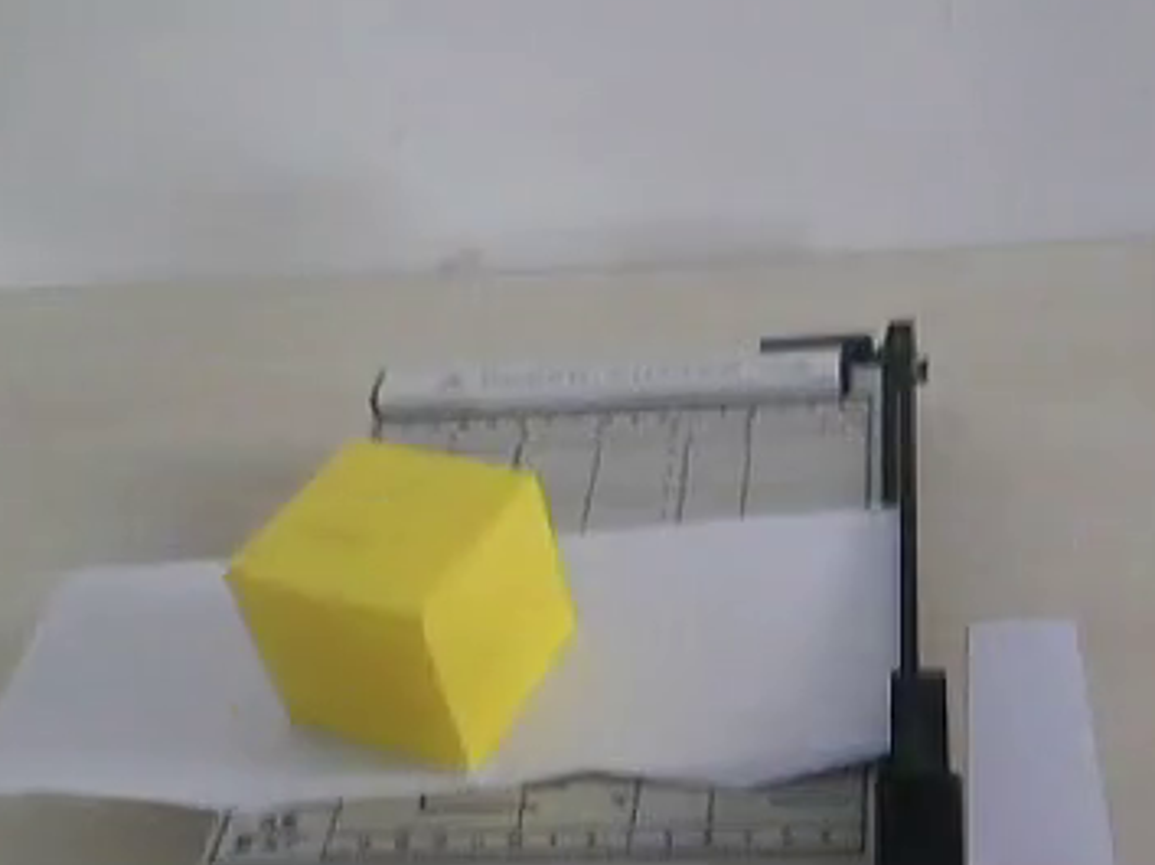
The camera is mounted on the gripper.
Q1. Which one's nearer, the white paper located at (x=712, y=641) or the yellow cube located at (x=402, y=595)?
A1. yellow cube

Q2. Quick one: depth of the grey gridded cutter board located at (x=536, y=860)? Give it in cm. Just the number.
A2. 41.1

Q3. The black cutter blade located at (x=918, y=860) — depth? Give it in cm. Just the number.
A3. 35.7

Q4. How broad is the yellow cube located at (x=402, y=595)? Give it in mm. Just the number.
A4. 97

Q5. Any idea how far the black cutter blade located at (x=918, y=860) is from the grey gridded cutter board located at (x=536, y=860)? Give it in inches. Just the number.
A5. 4.2

